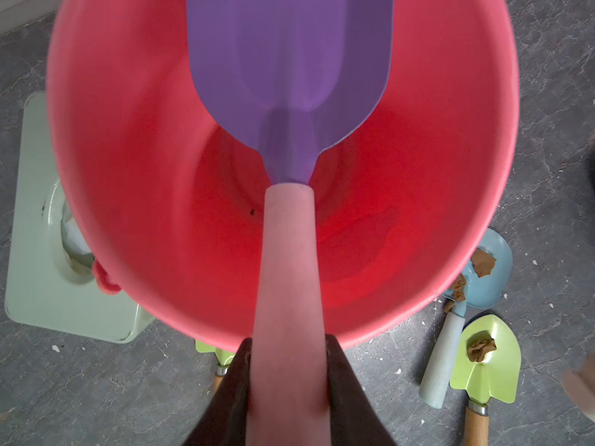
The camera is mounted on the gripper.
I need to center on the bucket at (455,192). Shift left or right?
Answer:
right
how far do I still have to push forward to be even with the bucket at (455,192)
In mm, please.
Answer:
roughly 57 millimetres
